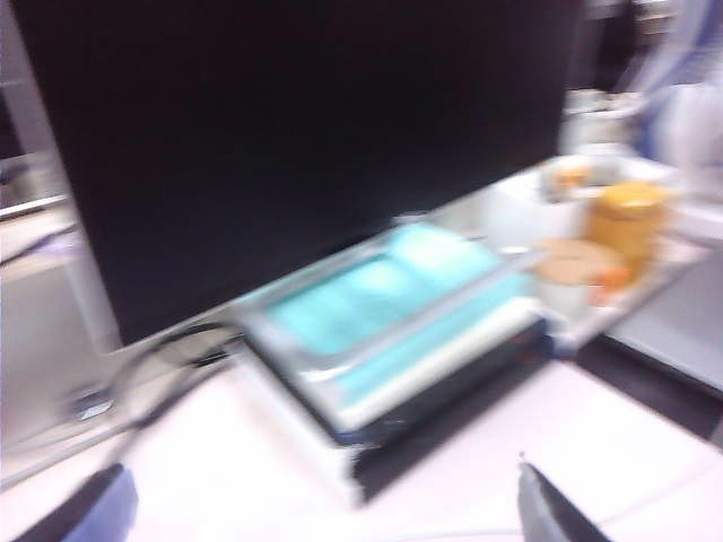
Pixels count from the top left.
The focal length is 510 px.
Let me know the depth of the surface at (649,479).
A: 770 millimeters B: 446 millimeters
B
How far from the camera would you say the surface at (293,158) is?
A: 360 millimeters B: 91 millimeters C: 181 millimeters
A
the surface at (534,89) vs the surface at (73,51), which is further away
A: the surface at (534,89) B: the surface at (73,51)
A
